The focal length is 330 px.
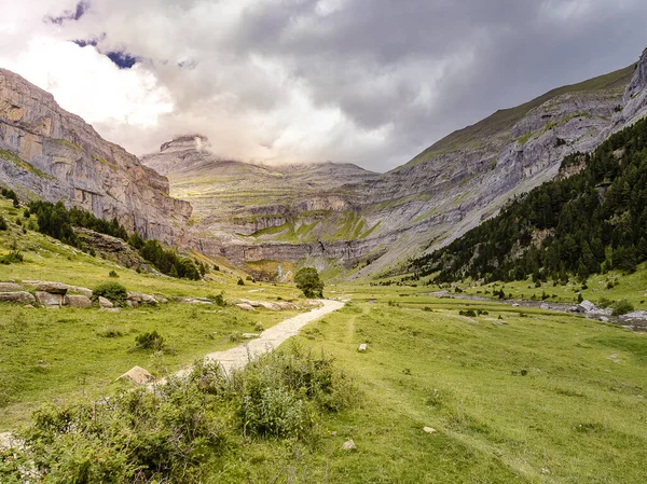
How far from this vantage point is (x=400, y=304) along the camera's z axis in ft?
248

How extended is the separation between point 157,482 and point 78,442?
168 cm

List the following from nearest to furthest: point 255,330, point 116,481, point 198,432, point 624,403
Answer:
point 116,481 < point 198,432 < point 624,403 < point 255,330

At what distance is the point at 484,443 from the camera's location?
491 inches

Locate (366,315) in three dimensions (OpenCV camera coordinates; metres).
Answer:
(5.82, 10.02, 44.53)

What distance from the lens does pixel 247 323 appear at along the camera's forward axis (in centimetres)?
3238

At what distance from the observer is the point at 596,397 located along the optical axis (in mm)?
20375

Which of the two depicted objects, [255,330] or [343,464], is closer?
[343,464]

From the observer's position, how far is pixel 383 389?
17500 millimetres

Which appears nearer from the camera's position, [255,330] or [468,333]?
[255,330]

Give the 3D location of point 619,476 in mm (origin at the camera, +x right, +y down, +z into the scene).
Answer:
(10259, 8147, 11289)

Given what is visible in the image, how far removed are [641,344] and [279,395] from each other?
41.9m

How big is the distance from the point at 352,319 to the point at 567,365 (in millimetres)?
21916

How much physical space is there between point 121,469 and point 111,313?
24.0 meters

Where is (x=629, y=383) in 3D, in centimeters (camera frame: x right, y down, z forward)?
(2364, 1092, 2519)

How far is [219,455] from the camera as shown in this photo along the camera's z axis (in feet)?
30.6

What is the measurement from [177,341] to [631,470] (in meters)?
24.3

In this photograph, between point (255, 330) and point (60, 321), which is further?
point (255, 330)

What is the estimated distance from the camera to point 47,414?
7.07 metres

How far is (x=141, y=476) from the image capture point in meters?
6.64

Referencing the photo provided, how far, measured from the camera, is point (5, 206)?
65438 millimetres

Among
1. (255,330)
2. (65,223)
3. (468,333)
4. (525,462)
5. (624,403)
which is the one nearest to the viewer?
(525,462)

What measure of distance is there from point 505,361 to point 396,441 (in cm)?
2334
